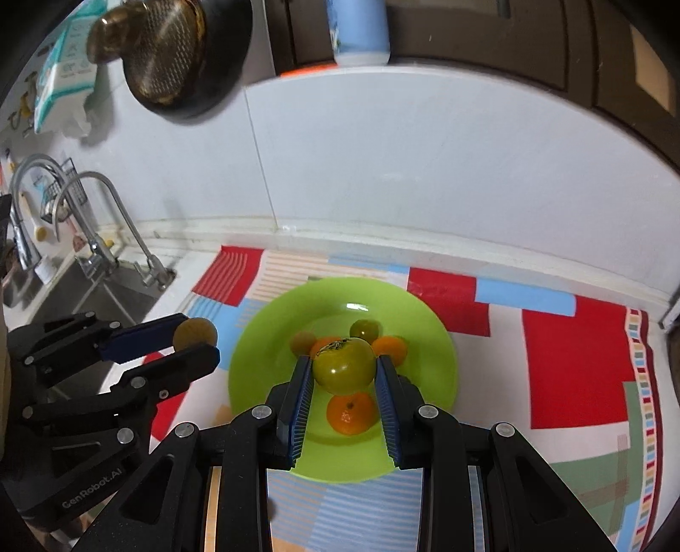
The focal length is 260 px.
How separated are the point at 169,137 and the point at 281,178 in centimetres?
20.2

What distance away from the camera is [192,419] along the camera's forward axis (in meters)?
0.216

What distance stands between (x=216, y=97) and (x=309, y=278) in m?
0.258

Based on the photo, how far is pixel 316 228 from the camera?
33.6cm

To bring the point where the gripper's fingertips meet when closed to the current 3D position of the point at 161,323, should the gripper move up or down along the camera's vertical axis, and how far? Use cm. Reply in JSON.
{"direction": "up", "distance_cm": 1.9}

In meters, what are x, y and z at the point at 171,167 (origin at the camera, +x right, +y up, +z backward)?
(-0.273, 0.199, -0.314)

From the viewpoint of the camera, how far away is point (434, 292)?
293 mm

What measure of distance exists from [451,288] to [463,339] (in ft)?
0.215

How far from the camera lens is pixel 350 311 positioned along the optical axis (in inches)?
11.24

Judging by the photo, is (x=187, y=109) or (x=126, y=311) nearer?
(x=187, y=109)

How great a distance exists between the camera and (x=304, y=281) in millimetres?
329

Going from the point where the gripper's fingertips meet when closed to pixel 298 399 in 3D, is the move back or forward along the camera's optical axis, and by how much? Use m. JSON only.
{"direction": "back", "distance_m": 0.042}

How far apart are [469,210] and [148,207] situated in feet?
1.819

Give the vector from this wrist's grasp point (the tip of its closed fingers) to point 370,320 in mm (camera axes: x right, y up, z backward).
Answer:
(25, 9, -125)

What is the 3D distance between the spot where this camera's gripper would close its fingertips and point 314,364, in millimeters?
19

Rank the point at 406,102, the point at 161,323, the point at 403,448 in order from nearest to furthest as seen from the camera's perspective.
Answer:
the point at 403,448 < the point at 161,323 < the point at 406,102

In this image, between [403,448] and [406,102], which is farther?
[406,102]

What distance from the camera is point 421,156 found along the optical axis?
0.230m

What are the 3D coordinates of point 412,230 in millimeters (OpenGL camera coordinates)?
(82, 74, -300)

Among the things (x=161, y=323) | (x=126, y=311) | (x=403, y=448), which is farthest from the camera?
(x=126, y=311)

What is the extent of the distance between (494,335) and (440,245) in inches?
4.86

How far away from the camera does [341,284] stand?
299 mm

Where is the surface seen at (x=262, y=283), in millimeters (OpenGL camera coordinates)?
(-108, 11, -338)

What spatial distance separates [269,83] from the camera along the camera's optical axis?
0.664 ft

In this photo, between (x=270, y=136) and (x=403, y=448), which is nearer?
(x=403, y=448)

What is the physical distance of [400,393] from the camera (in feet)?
0.281

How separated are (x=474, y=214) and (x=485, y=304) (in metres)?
0.107
